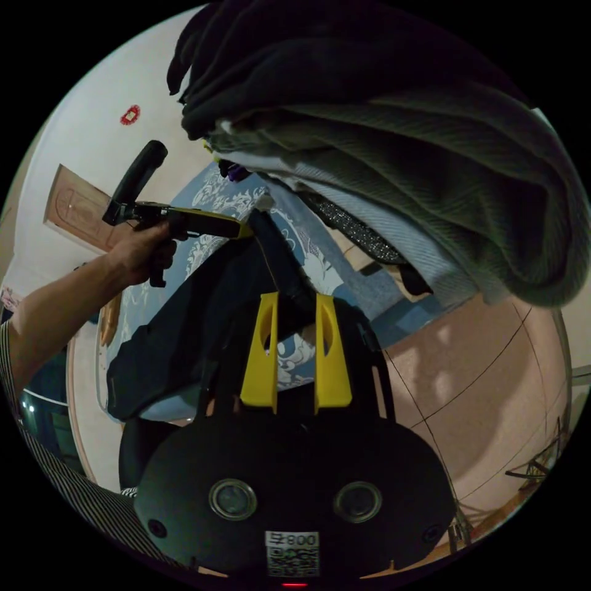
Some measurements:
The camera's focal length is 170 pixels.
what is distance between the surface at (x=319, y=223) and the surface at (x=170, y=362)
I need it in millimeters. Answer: 379
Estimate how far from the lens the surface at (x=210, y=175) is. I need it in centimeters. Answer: 54.1
